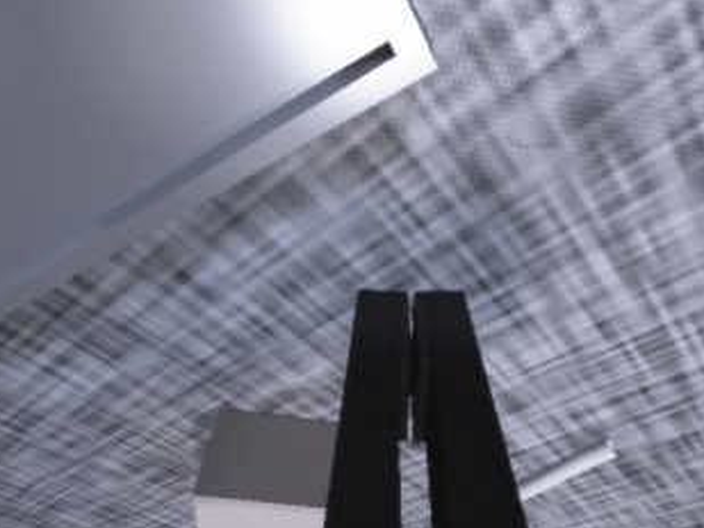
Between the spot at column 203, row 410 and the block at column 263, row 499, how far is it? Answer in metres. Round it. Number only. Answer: 0.03
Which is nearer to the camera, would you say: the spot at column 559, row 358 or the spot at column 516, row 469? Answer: spot at column 559, row 358
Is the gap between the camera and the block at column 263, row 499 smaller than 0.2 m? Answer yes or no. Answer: yes
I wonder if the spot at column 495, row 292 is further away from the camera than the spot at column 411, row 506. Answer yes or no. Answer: no
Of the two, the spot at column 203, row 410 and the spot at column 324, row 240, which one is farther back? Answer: spot at column 203, row 410
